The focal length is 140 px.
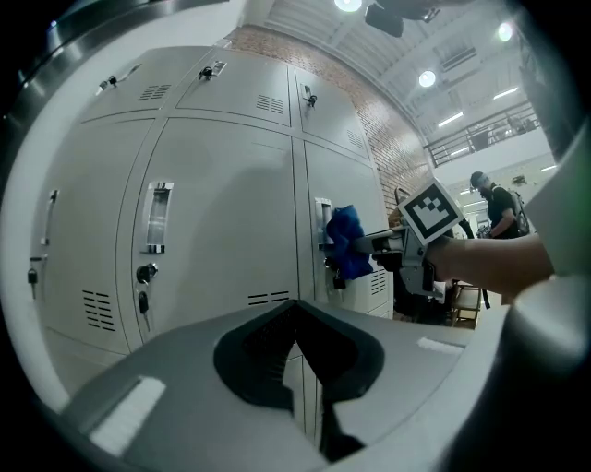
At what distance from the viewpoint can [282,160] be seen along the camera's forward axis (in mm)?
254

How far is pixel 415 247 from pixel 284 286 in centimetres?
20.0

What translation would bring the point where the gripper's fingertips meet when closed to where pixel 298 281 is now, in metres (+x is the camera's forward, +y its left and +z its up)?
(0.122, 0.003, -0.028)

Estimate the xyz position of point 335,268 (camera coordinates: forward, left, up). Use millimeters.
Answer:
(267, -79, -69)

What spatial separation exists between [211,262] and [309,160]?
273 millimetres

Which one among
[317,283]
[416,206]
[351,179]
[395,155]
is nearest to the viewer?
[416,206]

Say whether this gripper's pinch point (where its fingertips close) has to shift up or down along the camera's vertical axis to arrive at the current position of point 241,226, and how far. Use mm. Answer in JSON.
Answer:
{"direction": "up", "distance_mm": 66}

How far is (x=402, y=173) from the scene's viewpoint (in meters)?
2.023

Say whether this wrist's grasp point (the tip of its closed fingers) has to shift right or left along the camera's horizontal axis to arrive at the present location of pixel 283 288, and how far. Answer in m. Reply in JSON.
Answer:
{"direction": "left", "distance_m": 0.028}

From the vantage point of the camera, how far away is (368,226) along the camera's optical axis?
340 mm

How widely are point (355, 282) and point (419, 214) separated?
203 mm

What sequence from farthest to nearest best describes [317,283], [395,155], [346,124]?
[395,155], [346,124], [317,283]

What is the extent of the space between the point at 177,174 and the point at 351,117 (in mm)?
592

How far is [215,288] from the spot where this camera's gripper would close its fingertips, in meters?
0.141

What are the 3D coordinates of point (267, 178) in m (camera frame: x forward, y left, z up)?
(0.235, 0.051, 0.100)

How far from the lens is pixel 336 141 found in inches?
13.54

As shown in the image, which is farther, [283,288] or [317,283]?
[317,283]

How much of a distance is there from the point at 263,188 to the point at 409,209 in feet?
0.731

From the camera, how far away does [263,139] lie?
24.3 cm

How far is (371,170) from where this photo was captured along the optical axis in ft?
1.311

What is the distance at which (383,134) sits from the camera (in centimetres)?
200.4

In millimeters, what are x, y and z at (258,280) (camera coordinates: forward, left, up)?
(204, 58, -72)

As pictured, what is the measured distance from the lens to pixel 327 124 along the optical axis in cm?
34.3

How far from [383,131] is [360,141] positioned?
2.739 metres

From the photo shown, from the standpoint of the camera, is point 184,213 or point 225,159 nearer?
point 184,213

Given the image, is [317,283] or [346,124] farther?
[346,124]

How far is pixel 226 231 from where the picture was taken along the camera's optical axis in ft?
0.636
